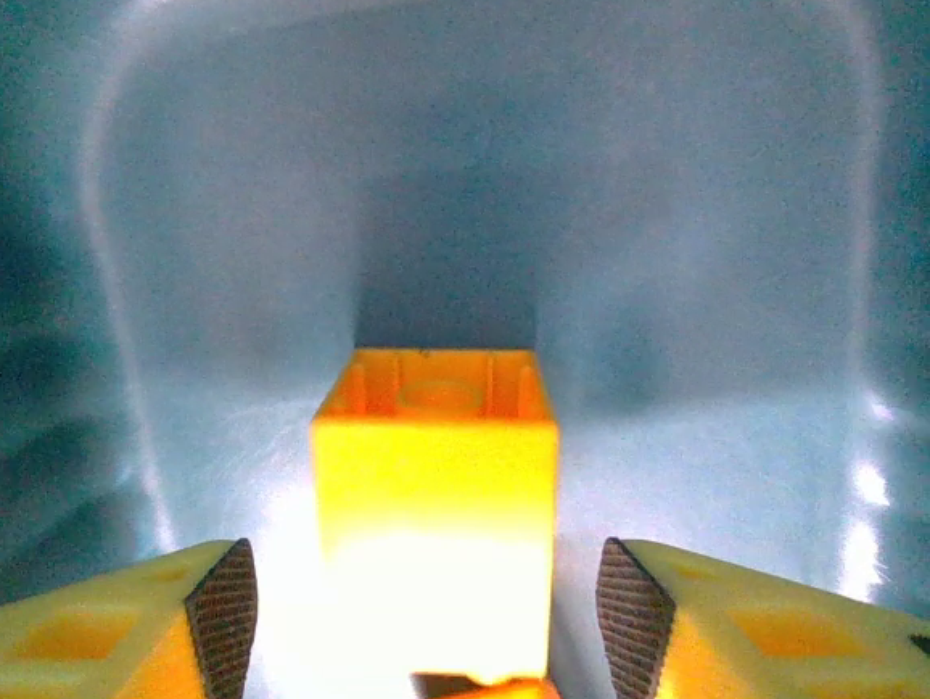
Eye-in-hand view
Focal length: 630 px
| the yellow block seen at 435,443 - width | 33 millimeters |
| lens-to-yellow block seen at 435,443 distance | 84 millimeters |
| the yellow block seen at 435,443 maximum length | 49 millimeters |
